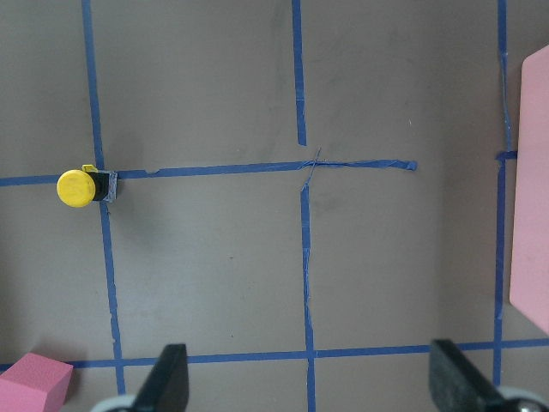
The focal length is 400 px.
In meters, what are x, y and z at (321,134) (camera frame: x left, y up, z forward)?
(-0.053, 0.085, 0.463)

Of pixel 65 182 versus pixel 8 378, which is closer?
pixel 65 182

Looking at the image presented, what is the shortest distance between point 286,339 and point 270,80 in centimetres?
31.4

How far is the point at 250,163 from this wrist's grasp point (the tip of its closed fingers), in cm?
32.9

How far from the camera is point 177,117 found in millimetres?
461

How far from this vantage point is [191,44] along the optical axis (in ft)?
1.48

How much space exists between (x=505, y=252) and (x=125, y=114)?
0.48 metres

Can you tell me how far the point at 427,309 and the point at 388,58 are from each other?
303 millimetres

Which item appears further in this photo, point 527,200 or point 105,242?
point 105,242

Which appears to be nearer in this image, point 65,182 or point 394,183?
point 65,182

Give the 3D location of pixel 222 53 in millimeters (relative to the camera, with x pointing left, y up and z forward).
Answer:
(60, 174, 452)

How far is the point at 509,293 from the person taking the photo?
0.49 meters

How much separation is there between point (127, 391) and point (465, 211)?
47.7 cm

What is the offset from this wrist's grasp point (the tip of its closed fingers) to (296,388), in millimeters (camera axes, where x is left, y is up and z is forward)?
(-14, -173, 346)

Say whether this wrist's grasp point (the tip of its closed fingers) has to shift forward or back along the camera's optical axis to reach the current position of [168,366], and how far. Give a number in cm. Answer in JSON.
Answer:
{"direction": "back", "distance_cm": 3.3}

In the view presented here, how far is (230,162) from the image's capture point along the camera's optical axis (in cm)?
46.8

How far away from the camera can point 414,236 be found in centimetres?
47.9

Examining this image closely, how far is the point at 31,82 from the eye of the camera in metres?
0.46

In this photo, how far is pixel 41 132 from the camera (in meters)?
0.47

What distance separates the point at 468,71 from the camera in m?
0.45

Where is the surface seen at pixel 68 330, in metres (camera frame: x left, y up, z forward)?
(0.260, -0.154, 0.498)

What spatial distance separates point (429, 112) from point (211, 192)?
270 mm

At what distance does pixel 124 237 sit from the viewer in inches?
18.93

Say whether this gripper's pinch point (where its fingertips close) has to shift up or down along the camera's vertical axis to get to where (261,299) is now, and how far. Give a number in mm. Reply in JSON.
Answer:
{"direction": "down", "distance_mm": 55}

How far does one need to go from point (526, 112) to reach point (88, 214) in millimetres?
519
